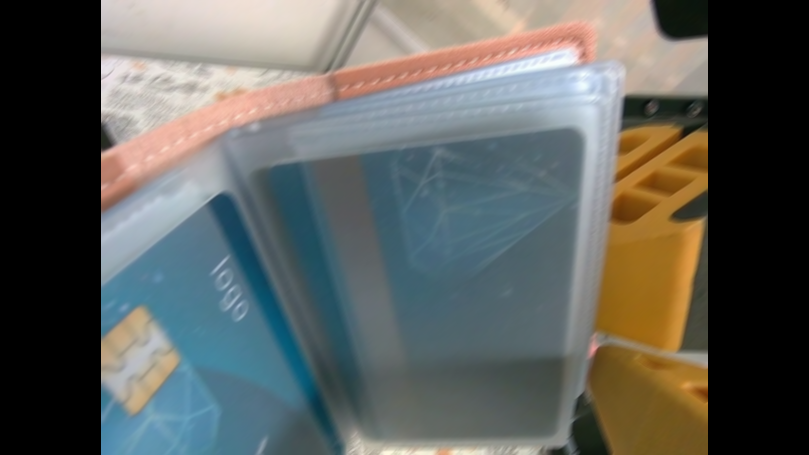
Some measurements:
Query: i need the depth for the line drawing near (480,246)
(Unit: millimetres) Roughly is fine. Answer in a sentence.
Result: The depth of the line drawing near (480,246) is 75 mm.
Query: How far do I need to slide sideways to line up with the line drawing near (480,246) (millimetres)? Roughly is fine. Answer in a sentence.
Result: The left/right displacement of the line drawing near (480,246) relative to the tool tip is 14 mm right.
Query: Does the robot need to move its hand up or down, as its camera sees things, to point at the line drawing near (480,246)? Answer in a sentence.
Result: To face the line drawing near (480,246) head-on, the arm should shift in its camera frame up.
